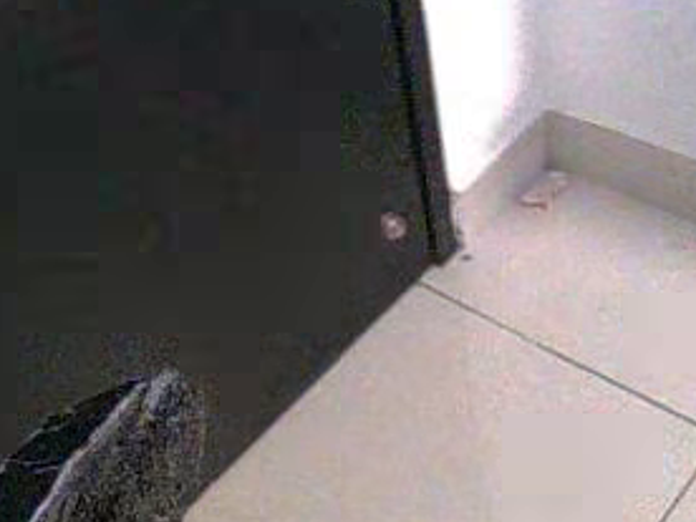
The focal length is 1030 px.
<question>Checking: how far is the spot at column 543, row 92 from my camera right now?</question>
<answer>1244 millimeters</answer>
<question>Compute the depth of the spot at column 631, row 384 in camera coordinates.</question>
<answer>1057 millimeters</answer>
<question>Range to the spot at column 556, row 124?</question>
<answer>1265 millimeters</answer>
